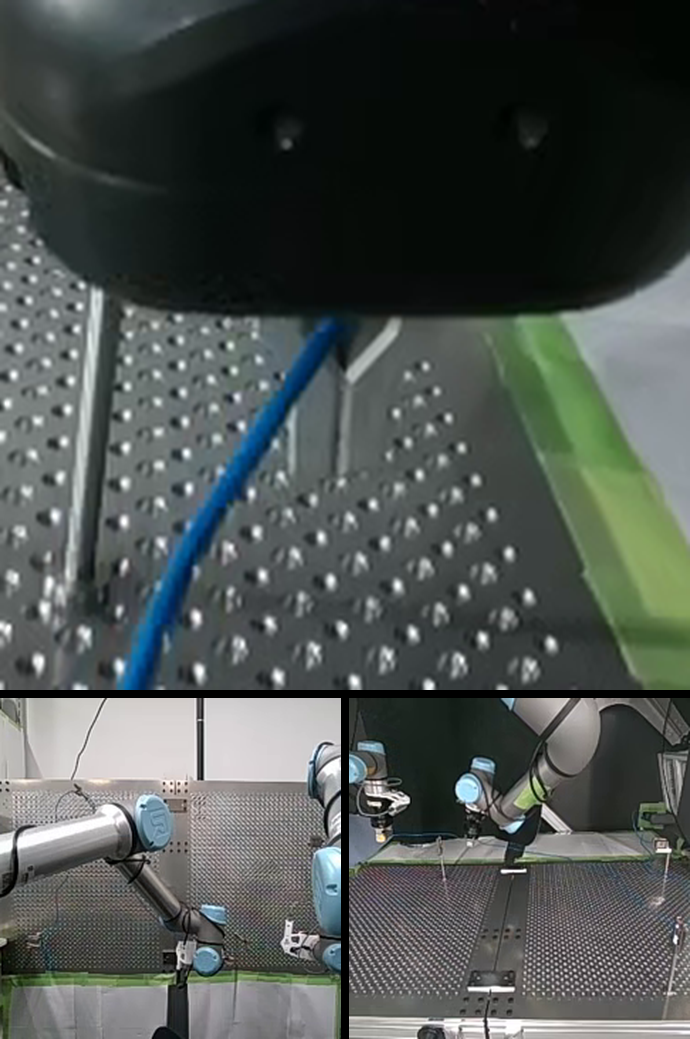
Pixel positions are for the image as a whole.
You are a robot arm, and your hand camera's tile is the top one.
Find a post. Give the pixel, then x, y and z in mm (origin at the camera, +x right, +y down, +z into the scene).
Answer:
(93,432), at (-61, 21, 265)

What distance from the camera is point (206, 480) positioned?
1.144 feet

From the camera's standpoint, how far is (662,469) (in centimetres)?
41.9

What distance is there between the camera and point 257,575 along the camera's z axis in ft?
1.029

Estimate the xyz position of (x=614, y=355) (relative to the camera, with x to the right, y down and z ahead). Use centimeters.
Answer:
(12.0, 0.5, 50.6)

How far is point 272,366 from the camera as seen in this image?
0.426 m

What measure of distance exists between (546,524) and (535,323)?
0.541 feet

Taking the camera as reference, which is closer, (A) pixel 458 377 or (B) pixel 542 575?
(B) pixel 542 575

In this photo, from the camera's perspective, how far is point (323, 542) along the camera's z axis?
0.335 metres

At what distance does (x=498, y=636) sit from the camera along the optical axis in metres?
0.310

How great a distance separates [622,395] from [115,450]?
0.219 m

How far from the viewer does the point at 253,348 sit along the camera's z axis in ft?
1.428

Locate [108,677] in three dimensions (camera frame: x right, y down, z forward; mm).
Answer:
(-59, 83, 270)

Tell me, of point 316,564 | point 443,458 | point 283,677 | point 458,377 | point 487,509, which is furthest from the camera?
point 458,377

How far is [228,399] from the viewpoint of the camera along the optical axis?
40.0cm

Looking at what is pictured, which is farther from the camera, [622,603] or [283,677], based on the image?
[622,603]

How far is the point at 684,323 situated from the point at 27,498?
1.182 ft

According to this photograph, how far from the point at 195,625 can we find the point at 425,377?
0.586ft
